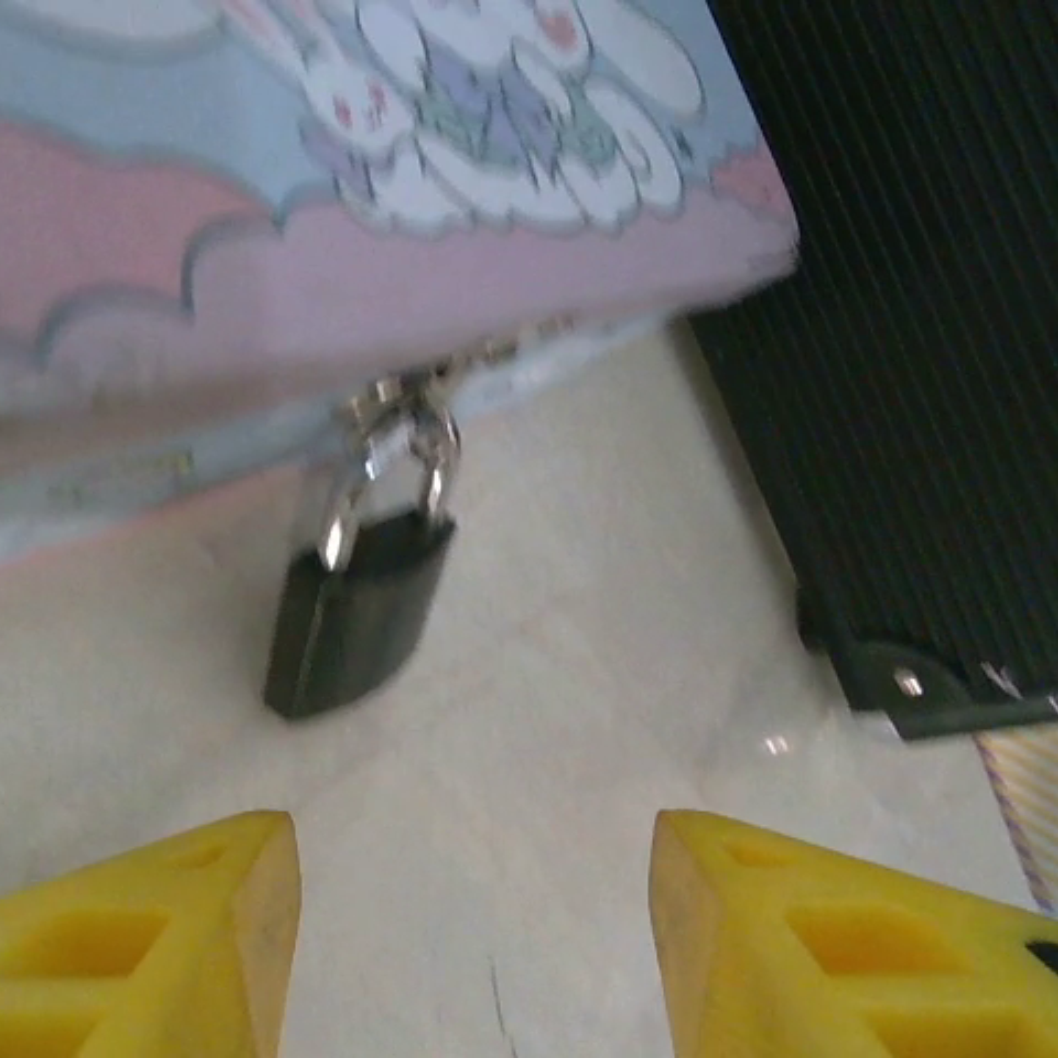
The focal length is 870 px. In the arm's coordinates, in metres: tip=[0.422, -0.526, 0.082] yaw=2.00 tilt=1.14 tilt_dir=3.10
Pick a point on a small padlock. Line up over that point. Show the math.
Small padlock: pixel (355, 600)
Going straight down, the gripper lands at: (226, 895)
Error right in the image: about 0.000 m
Error up in the image: about 0.038 m
Image right, in the arm's axes = (cos(yaw), sin(yaw)) = (cos(2.00), sin(2.00)) = (-0.416, 0.909)
Image up, in the arm's axes = (-sin(yaw), cos(yaw)) = (-0.909, -0.416)
Move = error right * image right + error up * image up = 0.000 * (-0.416, 0.909) + 0.038 * (-0.909, -0.416) = (-0.035, -0.016) m
Target = tip + move = (0.422, -0.526) + (-0.035, -0.016) = (0.387, -0.542) m
Distance to move = sqrt((-0.035)^2 + (-0.016)^2) = 0.038 m
Lined up to begin with (within 0.02 m)? 0.038 >= 0.02, so no
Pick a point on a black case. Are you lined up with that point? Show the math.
Black case: pixel (957, 395)
Going straight down, the gripper lands at: (226, 895)
Error right in the image: about 0.147 m
Error up in the image: about 0.123 m
Image right, in the arm's axes = (cos(yaw), sin(yaw)) = (cos(2.00), sin(2.00)) = (-0.416, 0.909)
Image up, in the arm's axes = (-sin(yaw), cos(yaw)) = (-0.909, -0.416)
Move = error right * image right + error up * image up = 0.147 * (-0.416, 0.909) + 0.123 * (-0.909, -0.416) = (-0.173, 0.082) m
Target = tip + move = (0.422, -0.526) + (-0.173, 0.082) = (0.249, -0.444) m
Distance to move = sqrt((-0.173)^2 + 0.082^2) = 0.191 m
Lined up (within 0.02 m)? 0.191 >= 0.02, so no
